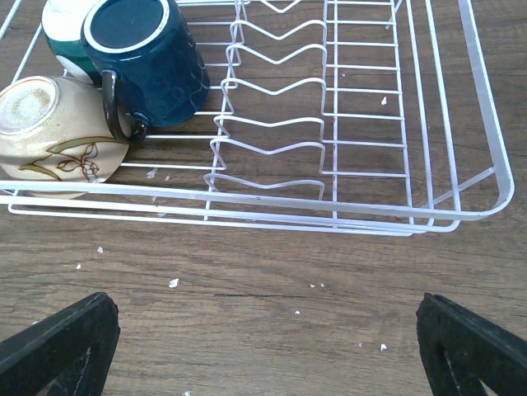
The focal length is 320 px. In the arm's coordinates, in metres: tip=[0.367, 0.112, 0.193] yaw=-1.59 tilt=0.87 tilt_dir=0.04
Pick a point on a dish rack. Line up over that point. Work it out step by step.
Dish rack: at (357, 131)
Spot straight below the gripper: (280, 333)
Offset right in the image: about 0.079 m
Offset up in the image: about 0.186 m
Image right, in the arm's axes = (cos(yaw), sin(yaw)) = (cos(-1.59), sin(-1.59)) = (-0.019, -1.000)
Image up, in the arm's axes = (-sin(yaw), cos(yaw)) = (1.000, -0.019)
Move = offset right * image right + offset up * image up = 0.079 * (-0.019, -1.000) + 0.186 * (1.000, -0.019) = (0.184, -0.083) m
Target = tip + move = (0.367, 0.112) + (0.184, -0.083) = (0.551, 0.029) m
Length of the move = sqrt(0.184^2 + (-0.083)^2) = 0.202 m
Already lined up (within 0.02 m)? 0.202 >= 0.02, so no
